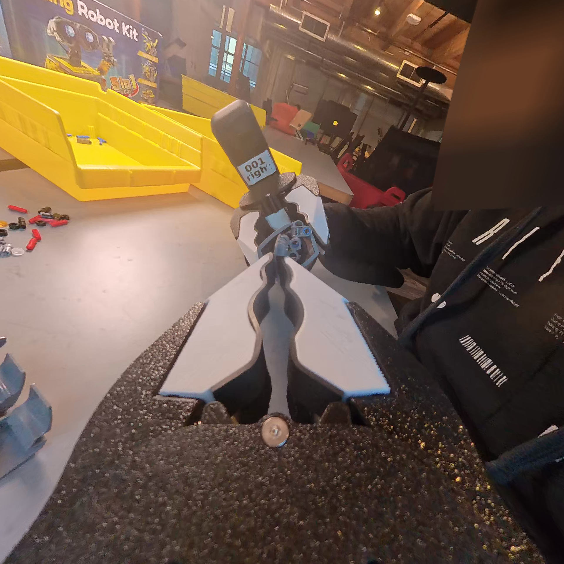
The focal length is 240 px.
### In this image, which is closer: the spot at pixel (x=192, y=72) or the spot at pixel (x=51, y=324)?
spot at pixel (x=51, y=324)

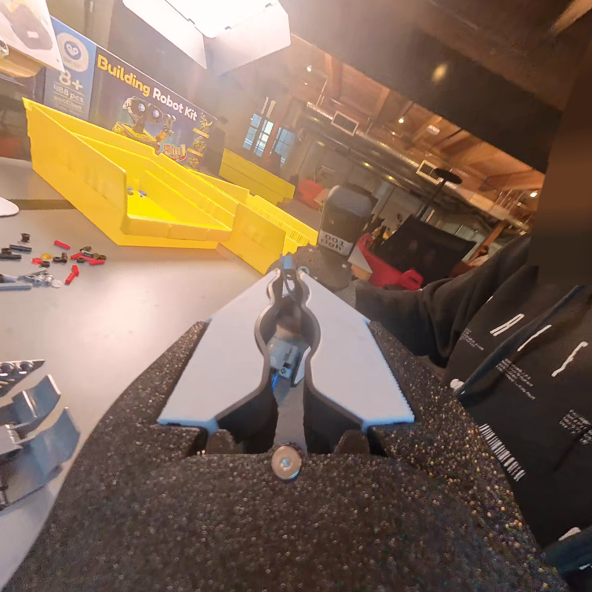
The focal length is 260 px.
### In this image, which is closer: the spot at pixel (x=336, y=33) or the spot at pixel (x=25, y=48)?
spot at pixel (x=25, y=48)

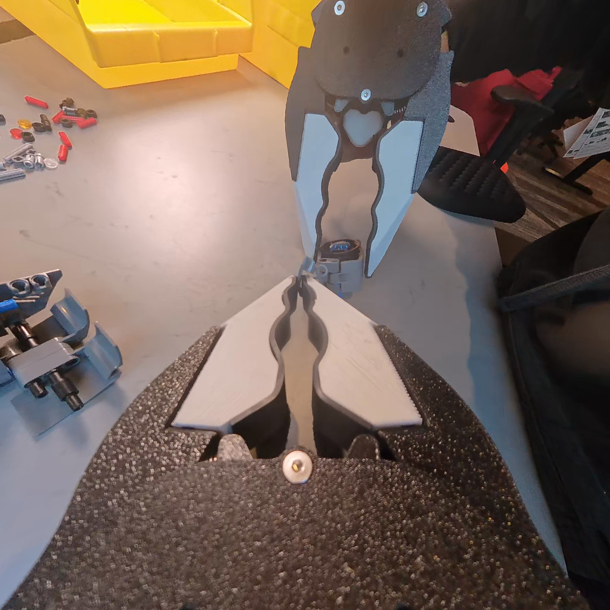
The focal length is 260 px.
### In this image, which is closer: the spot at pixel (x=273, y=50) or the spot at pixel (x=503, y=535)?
spot at pixel (x=503, y=535)

